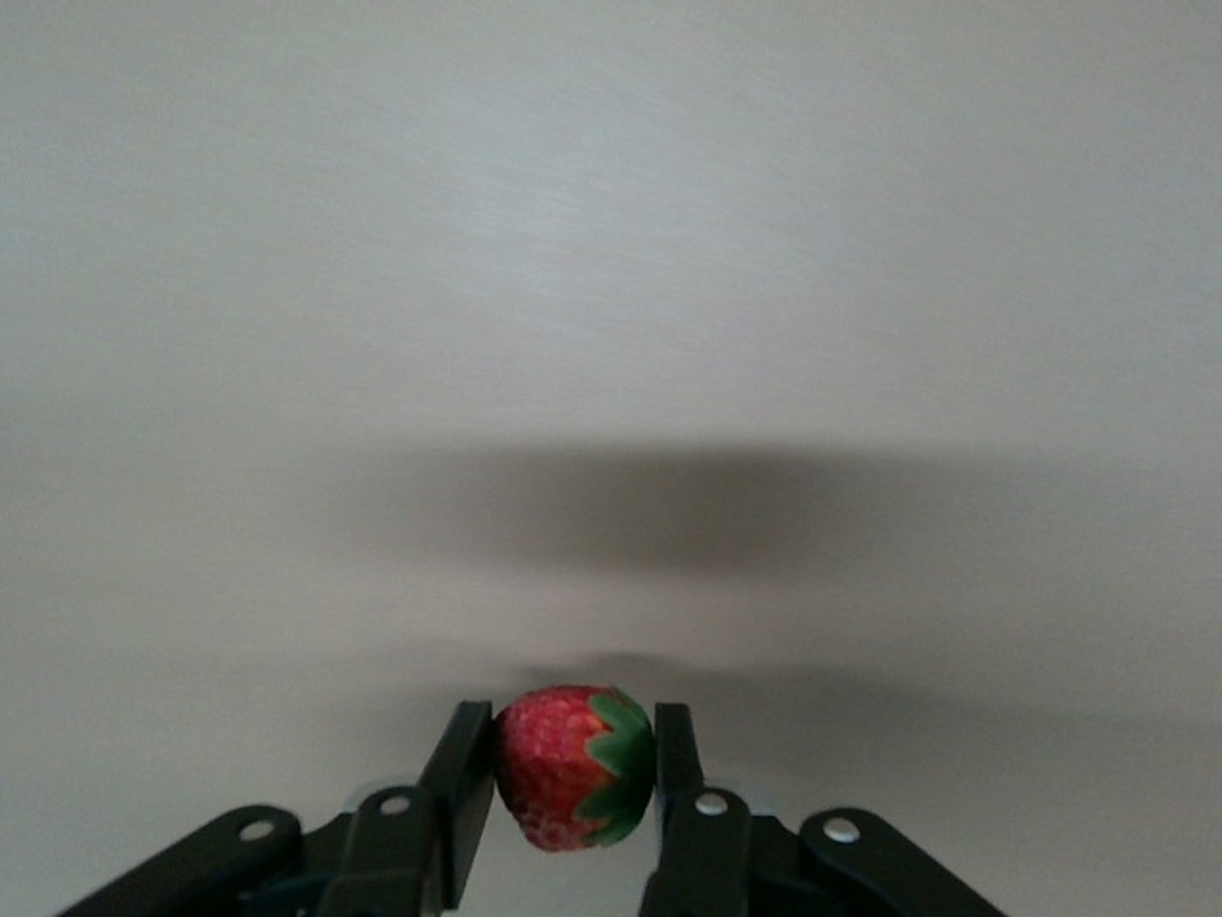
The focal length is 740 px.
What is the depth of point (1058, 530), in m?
0.176
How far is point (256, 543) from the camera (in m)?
0.188
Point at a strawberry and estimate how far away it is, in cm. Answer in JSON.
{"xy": [575, 744], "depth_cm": 13.7}
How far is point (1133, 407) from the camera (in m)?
0.171
